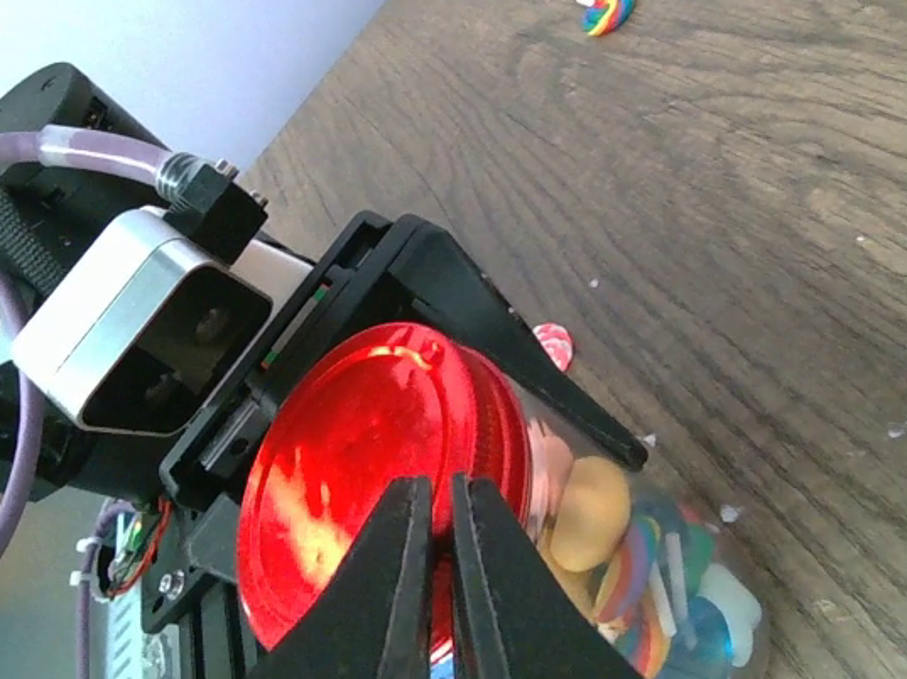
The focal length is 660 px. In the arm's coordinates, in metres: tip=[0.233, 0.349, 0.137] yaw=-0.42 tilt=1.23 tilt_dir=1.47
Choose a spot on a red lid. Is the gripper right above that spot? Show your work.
Red lid: at (401, 401)
Where the gripper would land: (653, 598)
Offset right in the picture ≈ -0.015 m
Offset up in the picture ≈ 0.026 m
Picture right, in the arm's axes = (cos(yaw), sin(yaw)) = (cos(-0.42), sin(-0.42)) = (0.913, -0.408)
Picture up, in the arm's axes = (-sin(yaw), cos(yaw)) = (0.408, 0.913)
Move = offset right * picture right + offset up * picture up = -0.015 * (0.913, -0.408) + 0.026 * (0.408, 0.913) = (-0.003, 0.030) m
Target = tip + move = (0.233, 0.349) + (-0.003, 0.030) = (0.230, 0.379) m
Distance to move = sqrt((-0.003)^2 + 0.030^2) = 0.030 m
Lined up (within 0.02 m)? 0.030 >= 0.02, so no
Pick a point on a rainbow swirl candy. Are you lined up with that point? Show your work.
Rainbow swirl candy: at (613, 4)
Where the gripper would land: (653, 598)
Offset right in the picture ≈ 0.017 m (as if seen from straight overhead; perspective puts the point's pixel left of the landing spot)
Offset up in the picture ≈ 0.274 m
Picture right, in the arm's axes = (cos(yaw), sin(yaw)) = (cos(-0.42), sin(-0.42)) = (0.913, -0.408)
Picture up, in the arm's axes = (-sin(yaw), cos(yaw)) = (0.408, 0.913)
Move = offset right * picture right + offset up * picture up = 0.017 * (0.913, -0.408) + 0.274 * (0.408, 0.913) = (0.127, 0.243) m
Target = tip + move = (0.233, 0.349) + (0.127, 0.243) = (0.360, 0.592) m
Distance to move = sqrt(0.127^2 + 0.243^2) = 0.274 m
Lined up (within 0.02 m)? 0.274 >= 0.02, so no
